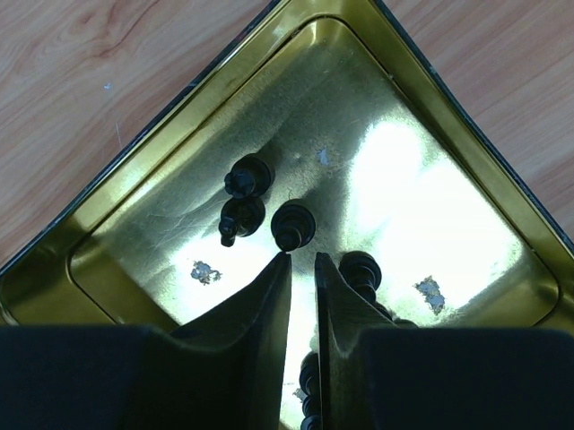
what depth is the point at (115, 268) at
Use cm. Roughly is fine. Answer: Roughly 19 cm.
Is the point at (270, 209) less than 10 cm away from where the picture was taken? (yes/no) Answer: no
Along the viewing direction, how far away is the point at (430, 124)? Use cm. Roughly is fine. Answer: About 16 cm from the camera.
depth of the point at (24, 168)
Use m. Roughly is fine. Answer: About 0.19 m from the camera.
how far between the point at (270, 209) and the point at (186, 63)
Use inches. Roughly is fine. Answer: roughly 3 in
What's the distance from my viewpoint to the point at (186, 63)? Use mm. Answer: It's roughly 169 mm from the lens.
